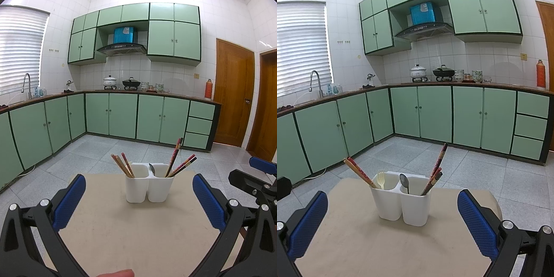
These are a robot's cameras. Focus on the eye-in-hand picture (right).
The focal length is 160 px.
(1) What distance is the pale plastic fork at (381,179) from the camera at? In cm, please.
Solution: 42 cm
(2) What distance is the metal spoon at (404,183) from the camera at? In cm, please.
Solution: 38 cm
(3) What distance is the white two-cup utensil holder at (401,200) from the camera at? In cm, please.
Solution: 36 cm
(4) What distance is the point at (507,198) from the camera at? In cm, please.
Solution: 108 cm
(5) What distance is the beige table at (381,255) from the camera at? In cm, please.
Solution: 30 cm
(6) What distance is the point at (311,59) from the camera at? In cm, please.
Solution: 165 cm
